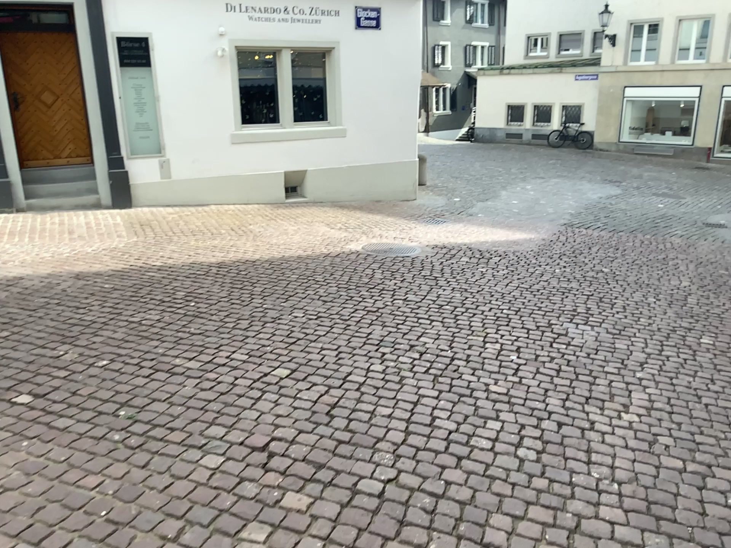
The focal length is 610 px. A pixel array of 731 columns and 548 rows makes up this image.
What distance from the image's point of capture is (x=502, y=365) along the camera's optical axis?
12.7 ft

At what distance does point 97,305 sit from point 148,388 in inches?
68.6

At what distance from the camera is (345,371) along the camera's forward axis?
3.67m

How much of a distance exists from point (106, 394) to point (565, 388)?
8.49 ft

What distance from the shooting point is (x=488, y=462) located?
2.74 m

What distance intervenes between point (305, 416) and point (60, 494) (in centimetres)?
116

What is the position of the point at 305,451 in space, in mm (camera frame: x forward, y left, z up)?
(2760, 245, -805)

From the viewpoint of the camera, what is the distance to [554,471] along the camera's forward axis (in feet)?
8.86

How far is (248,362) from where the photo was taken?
3.74m

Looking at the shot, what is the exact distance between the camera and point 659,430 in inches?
123

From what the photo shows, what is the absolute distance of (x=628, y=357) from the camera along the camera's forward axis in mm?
4148

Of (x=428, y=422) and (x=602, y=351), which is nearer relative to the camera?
(x=428, y=422)

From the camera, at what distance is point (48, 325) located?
13.9ft

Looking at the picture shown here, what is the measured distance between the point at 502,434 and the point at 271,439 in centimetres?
113

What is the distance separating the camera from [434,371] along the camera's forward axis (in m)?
3.73

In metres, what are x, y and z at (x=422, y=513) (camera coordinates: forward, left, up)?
(2.36, -0.25, -0.93)

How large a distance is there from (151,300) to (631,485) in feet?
12.3

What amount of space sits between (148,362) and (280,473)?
147 cm

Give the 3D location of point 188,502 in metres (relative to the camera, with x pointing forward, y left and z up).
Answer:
(2.34, 0.66, -0.88)
